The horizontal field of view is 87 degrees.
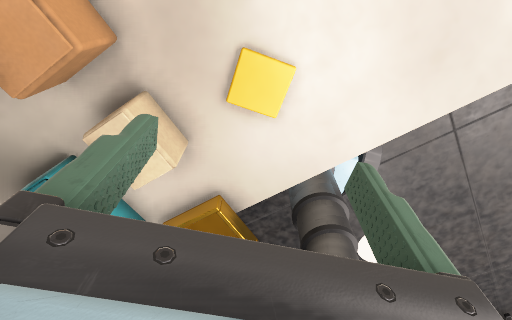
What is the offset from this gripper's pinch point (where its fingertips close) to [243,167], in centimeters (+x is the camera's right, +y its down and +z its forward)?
(-2.0, 1.4, 25.7)

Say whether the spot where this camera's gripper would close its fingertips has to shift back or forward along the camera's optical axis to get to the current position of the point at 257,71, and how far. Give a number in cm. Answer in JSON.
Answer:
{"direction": "forward", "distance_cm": 17.5}

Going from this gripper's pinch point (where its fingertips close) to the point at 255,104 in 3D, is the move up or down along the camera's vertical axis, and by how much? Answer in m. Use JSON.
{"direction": "up", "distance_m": 0.069}

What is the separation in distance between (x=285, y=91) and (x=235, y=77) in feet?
0.21

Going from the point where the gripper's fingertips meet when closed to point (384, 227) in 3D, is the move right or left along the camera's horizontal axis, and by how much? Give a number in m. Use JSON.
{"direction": "right", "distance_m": 0.054}

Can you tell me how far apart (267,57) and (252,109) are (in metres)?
0.07

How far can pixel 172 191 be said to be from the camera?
434 millimetres

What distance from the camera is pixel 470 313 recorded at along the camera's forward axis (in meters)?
0.06

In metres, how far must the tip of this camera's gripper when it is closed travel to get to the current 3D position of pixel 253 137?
0.23

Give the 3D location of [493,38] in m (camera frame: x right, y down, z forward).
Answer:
(0.276, -0.141, 0.315)

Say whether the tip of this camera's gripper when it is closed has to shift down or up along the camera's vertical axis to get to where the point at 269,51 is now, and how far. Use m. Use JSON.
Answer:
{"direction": "up", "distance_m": 0.128}

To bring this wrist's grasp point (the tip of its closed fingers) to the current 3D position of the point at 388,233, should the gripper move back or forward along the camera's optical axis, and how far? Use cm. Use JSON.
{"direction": "back", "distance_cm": 4.0}

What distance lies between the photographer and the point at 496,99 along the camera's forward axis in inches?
48.45

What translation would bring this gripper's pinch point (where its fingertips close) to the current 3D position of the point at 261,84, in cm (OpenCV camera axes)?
(0.6, -9.1, 18.3)

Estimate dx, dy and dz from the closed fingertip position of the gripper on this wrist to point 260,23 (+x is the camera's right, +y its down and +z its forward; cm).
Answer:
(0.4, -15.4, 15.8)

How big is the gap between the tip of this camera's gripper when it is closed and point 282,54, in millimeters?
216

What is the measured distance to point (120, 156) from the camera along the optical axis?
0.342ft

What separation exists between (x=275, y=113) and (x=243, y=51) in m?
0.09

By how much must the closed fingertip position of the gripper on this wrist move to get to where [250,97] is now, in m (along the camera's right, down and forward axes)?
(-0.008, -0.077, 0.192)

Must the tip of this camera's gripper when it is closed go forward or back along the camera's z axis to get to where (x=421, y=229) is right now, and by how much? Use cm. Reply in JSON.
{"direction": "back", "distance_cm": 4.3}
